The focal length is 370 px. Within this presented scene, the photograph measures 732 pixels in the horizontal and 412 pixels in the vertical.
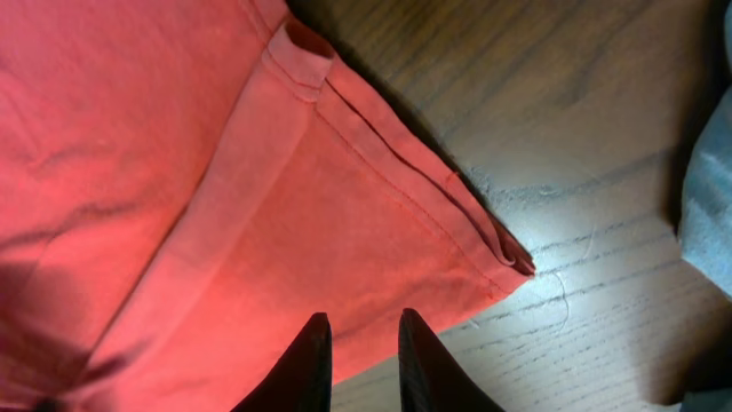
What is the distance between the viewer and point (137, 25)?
17.1cm

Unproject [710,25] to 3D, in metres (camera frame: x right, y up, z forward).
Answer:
(0.118, 0.061, 0.126)

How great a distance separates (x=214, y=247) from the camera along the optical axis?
0.217m

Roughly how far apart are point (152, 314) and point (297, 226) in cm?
13.7

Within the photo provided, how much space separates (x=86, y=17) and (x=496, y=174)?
0.206 metres

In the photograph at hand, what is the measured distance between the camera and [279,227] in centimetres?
20.2

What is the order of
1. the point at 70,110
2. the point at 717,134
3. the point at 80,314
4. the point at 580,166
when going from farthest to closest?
1. the point at 80,314
2. the point at 70,110
3. the point at 580,166
4. the point at 717,134

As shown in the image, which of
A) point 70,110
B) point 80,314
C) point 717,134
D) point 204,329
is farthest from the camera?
point 80,314

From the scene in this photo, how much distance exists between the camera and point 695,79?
13.3 centimetres

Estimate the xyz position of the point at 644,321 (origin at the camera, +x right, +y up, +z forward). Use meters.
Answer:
(0.135, -0.056, 0.176)

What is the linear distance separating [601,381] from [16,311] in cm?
40.4

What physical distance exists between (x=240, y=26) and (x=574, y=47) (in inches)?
5.35

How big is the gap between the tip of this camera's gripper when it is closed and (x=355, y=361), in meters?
0.149

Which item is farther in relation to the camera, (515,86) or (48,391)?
(48,391)

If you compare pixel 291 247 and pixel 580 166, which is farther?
pixel 291 247

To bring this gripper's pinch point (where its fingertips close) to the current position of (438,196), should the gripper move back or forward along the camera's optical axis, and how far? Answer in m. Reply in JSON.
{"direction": "forward", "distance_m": 0.078}

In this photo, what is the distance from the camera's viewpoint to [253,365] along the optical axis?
255 mm

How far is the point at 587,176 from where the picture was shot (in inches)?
6.10

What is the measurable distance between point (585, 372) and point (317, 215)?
0.165 meters

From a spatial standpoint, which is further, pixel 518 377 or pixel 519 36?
pixel 518 377

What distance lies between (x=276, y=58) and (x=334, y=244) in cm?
9.5

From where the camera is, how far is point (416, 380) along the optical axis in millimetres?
69

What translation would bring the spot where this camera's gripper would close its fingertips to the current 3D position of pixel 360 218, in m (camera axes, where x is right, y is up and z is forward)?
(-0.001, 0.028, 0.093)

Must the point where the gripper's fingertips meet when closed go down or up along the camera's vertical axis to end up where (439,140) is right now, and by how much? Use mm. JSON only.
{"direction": "up", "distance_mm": 63}

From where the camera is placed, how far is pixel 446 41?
14.6cm

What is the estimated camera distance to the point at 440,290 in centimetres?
19.4

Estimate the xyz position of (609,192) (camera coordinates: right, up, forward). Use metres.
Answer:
(0.104, 0.005, 0.156)
